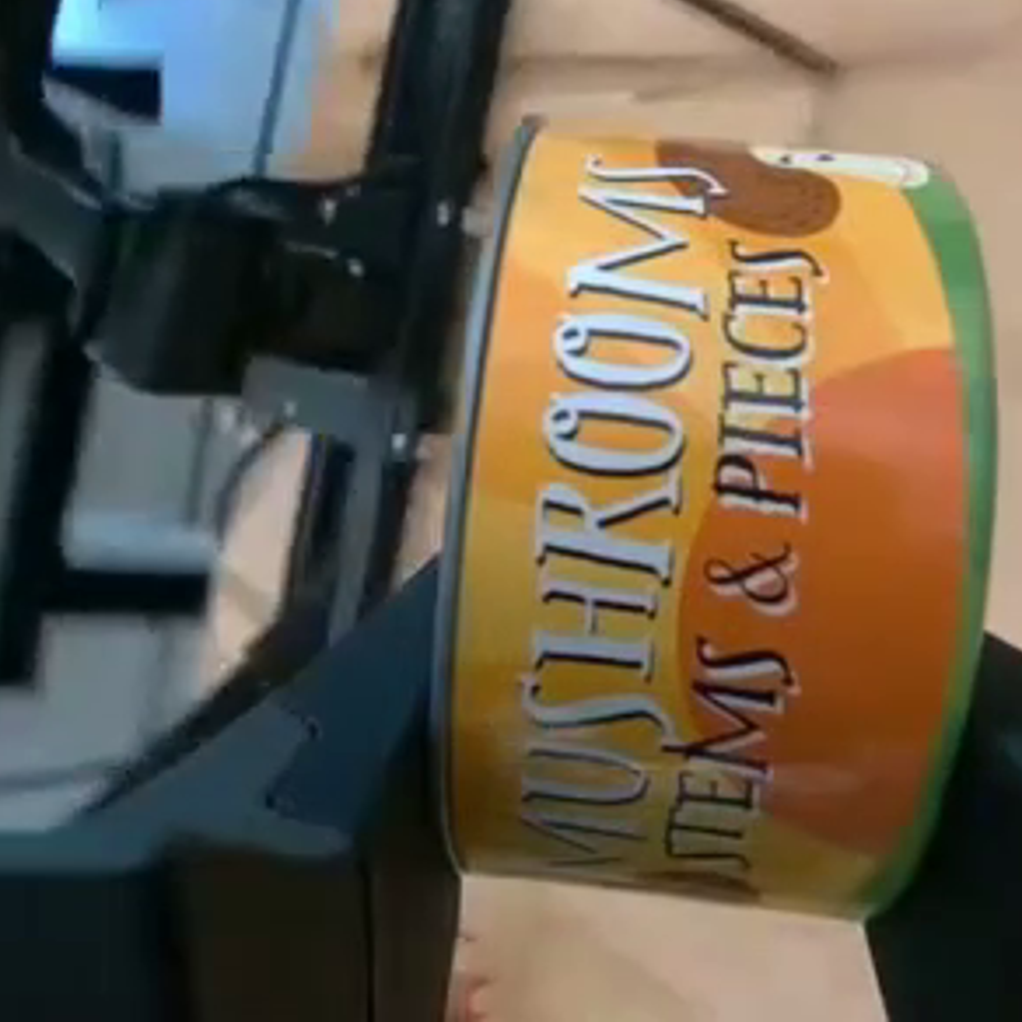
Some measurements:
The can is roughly 34 mm across.
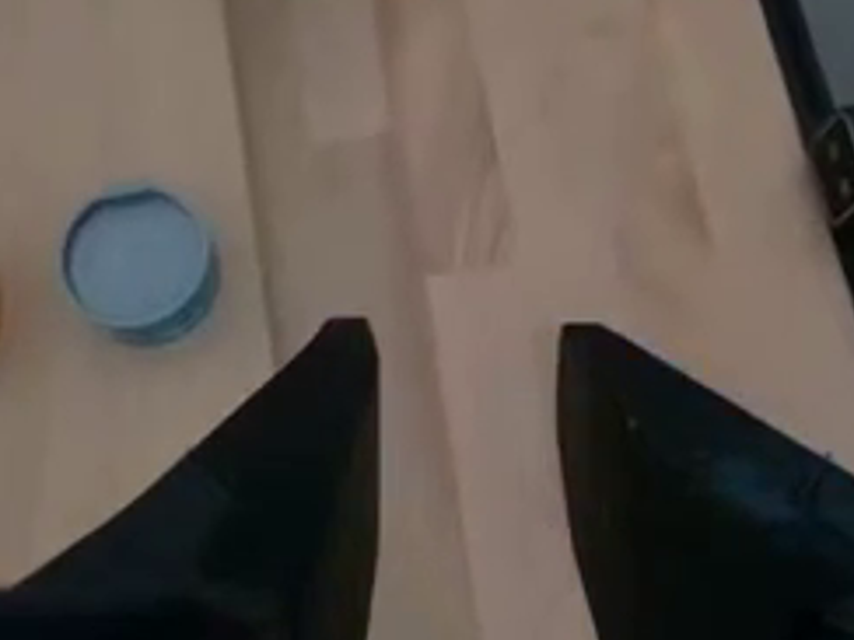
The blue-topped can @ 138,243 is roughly 71 mm across.
